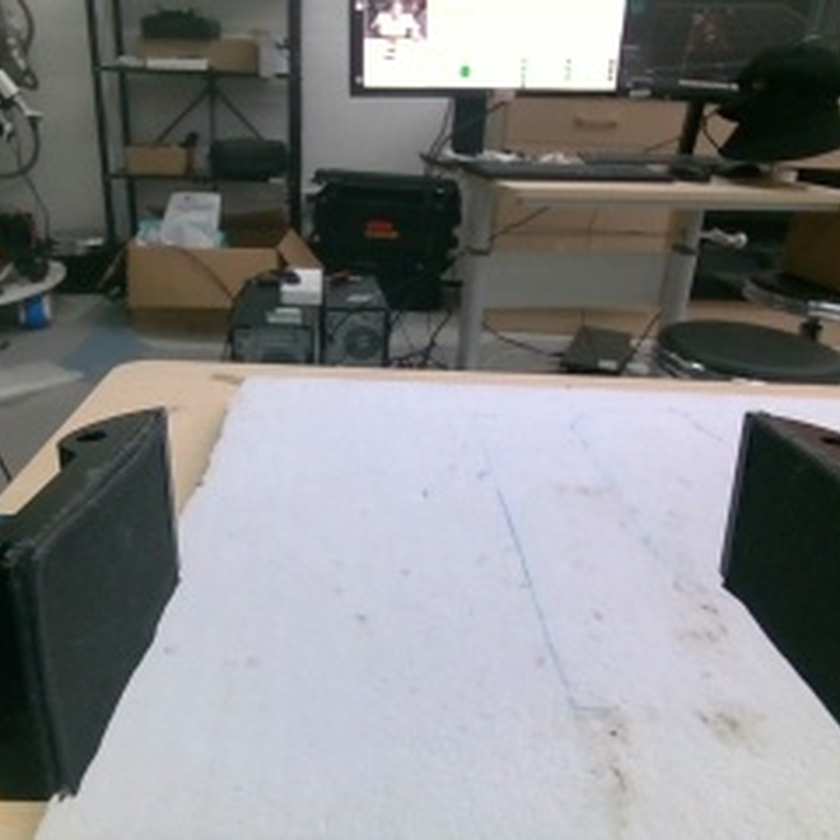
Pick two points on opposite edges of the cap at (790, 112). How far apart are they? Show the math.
Actual size ≈ 21.8 cm
Edges: (786, 47), (793, 159)
Size in pixels = √((793 - 786)² + (159 - 47)²) = 112 px
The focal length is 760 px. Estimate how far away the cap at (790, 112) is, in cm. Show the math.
Depth = focal length · actual size / size in pixels = 760 · 21.8 / 112 = 147.9 cm
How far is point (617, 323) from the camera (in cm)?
272.7
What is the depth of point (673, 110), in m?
2.482
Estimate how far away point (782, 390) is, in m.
0.477
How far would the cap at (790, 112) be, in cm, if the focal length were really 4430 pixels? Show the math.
Depth = focal length · actual size / size in pixels = 4430 · 21.8 / 112 = 862.3 cm
